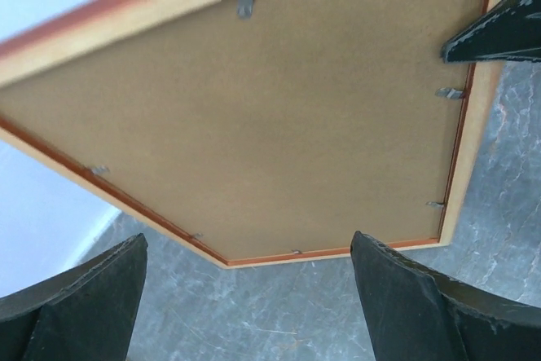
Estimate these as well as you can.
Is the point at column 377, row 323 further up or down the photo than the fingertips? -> down
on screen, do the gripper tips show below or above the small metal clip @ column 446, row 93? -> below
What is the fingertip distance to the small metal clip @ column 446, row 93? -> 16.8 cm
